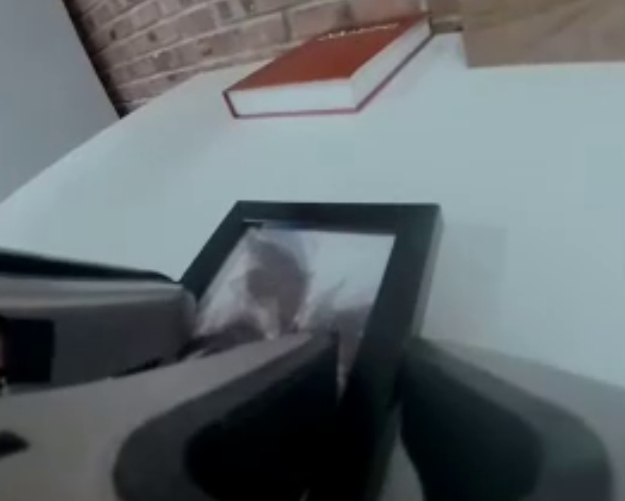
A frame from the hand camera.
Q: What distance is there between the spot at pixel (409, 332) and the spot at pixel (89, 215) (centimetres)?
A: 34.4 cm
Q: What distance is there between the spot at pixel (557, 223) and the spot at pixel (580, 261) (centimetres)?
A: 2.5 cm
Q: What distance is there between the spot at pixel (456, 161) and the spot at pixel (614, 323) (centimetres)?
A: 13.2 cm
